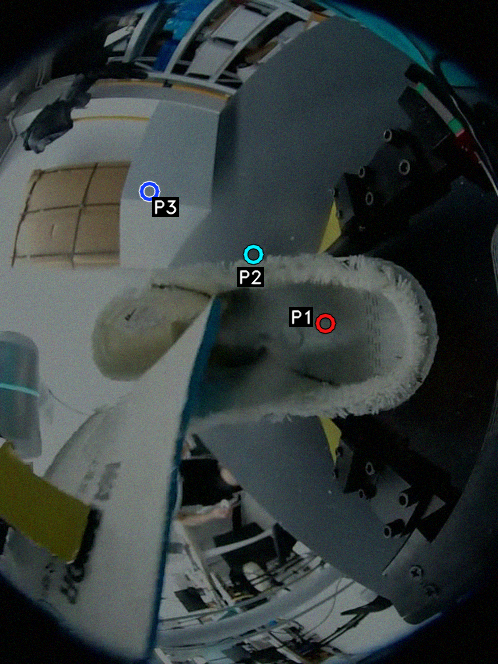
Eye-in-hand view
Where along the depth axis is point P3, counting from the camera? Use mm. Maybe 252 mm.
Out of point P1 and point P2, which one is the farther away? Point P2, it's more distant.
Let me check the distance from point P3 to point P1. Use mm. About 304 mm.
